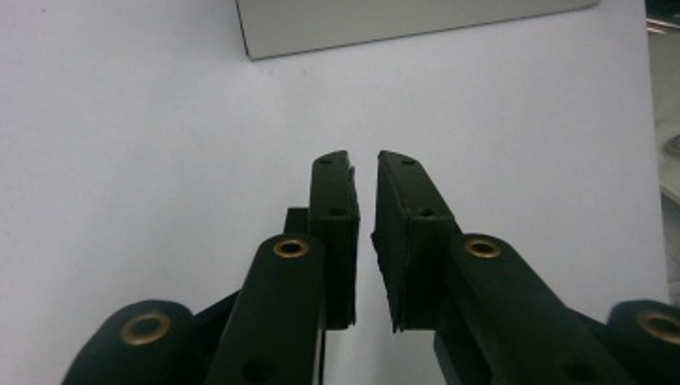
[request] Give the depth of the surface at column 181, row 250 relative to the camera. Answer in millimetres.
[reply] approximately 135mm
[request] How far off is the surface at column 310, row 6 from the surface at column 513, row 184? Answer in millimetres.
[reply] approximately 101mm
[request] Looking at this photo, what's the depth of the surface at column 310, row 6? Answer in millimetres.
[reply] approximately 153mm
